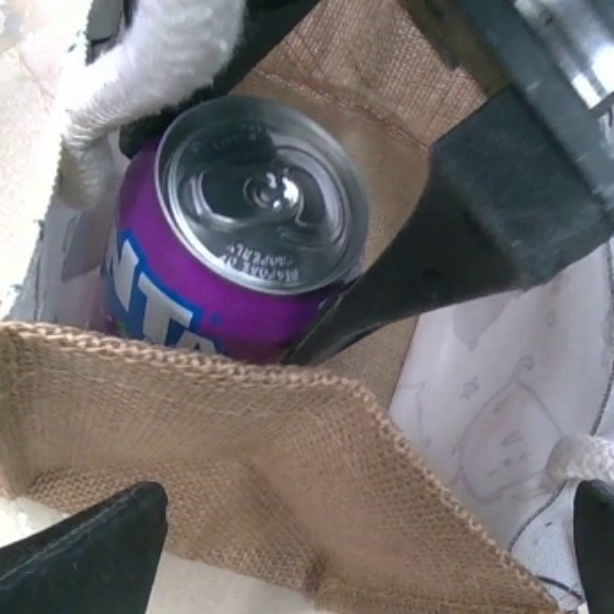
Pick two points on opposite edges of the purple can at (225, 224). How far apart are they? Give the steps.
Actual span ≈ 5.9 cm
Edges: (119, 201), (362, 255)
Apparent span = √((362 - 119)² + (255 - 201)²) = 249 px
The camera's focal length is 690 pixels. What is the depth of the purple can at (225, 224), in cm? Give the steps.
Distance from the camera = focal length · actual span / apparent span = 690 · 5.9 / 249 = 16.3 cm
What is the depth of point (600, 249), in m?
0.20
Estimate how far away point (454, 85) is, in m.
0.26
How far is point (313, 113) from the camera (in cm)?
31.6
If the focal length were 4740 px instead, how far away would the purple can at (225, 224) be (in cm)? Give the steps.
Distance from the camera = focal length · actual span / apparent span = 4740 · 5.9 / 249 = 112.3 cm
